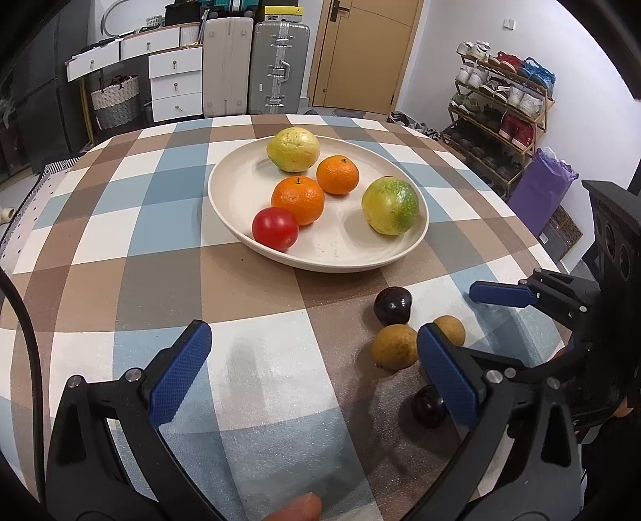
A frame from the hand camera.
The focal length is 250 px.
[request] Shifting the green fruit at pixel (391,205) which way, left or right in the camera view, would widen the horizontal gap between it and the yellow fruit at pixel (293,149)?
[reply] right
[request] If the hand sits mid-frame, which side of it, left or right, has less room to spare because of the desk stand white drawers at pixel (174,86)?
[reply] left
